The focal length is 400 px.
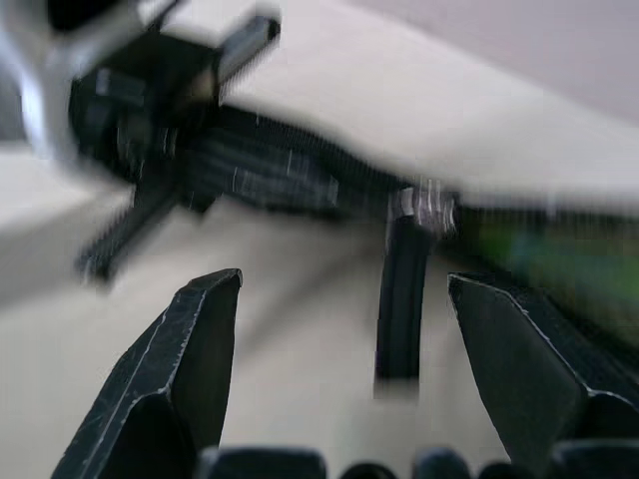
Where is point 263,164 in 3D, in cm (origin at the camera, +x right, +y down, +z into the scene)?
(-1.6, -2.4, 12.6)

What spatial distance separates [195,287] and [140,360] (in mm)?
23

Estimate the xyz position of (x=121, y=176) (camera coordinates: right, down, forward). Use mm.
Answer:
(-66, -21, 134)

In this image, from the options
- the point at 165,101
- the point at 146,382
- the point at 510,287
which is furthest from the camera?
the point at 165,101

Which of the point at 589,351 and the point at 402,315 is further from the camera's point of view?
the point at 402,315

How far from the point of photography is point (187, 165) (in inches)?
5.19

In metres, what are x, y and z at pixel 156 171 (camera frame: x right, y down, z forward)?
(-0.053, -0.023, 0.132)

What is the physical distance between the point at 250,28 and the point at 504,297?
0.359 feet

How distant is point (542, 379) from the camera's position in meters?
0.065

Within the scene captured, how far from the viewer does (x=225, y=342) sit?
0.084 metres

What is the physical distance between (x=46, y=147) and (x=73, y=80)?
24 mm

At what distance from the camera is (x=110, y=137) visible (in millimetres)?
124

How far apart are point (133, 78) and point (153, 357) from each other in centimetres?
8.6

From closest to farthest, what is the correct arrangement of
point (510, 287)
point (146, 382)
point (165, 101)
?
point (146, 382) < point (510, 287) < point (165, 101)

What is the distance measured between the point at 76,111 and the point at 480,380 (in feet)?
0.443

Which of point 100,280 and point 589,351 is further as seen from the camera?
point 100,280

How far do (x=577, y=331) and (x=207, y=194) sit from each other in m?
0.113

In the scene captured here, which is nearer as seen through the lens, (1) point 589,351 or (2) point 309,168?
(1) point 589,351

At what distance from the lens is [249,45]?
0.408ft

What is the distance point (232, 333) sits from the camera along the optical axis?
9.4 centimetres

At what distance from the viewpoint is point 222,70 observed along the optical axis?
0.124 m

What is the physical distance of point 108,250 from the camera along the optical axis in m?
0.120

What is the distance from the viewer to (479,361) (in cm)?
8.7
